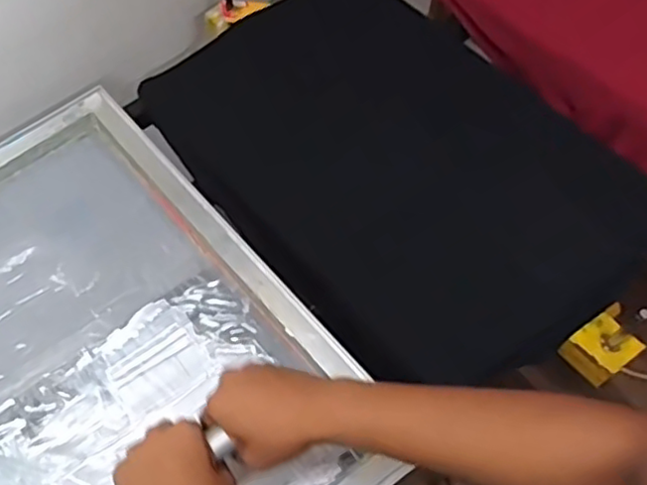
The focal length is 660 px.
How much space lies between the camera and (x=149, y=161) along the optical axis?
0.867 meters

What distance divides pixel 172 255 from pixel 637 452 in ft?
1.841

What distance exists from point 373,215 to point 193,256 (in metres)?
0.492

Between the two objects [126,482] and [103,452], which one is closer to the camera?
[126,482]

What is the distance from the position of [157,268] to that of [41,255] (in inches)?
6.07

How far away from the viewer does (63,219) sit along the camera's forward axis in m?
0.830

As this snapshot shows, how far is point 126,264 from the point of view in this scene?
2.632 ft

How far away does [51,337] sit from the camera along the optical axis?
74.3 centimetres

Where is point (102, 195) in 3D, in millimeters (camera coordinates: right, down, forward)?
(-298, -60, 854)

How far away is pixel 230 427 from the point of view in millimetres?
542

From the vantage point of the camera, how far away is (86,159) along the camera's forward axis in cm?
88.5

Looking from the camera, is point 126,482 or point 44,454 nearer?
point 126,482

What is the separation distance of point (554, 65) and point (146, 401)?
2.486 ft

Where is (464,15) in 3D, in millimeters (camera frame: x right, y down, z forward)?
(204, -341, 1135)

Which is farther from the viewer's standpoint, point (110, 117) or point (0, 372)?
point (110, 117)

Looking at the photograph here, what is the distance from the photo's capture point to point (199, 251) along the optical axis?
819 mm

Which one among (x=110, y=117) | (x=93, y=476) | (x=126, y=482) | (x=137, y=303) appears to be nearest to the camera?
(x=126, y=482)

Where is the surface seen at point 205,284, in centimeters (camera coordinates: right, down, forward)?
(-15.0, 5.4, 79.8)

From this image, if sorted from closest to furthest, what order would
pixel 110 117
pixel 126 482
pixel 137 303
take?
pixel 126 482
pixel 137 303
pixel 110 117

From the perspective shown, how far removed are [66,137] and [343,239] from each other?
534 millimetres

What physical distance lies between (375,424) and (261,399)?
3.77 inches

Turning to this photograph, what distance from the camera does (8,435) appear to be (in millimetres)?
670

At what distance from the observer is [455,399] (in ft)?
1.623
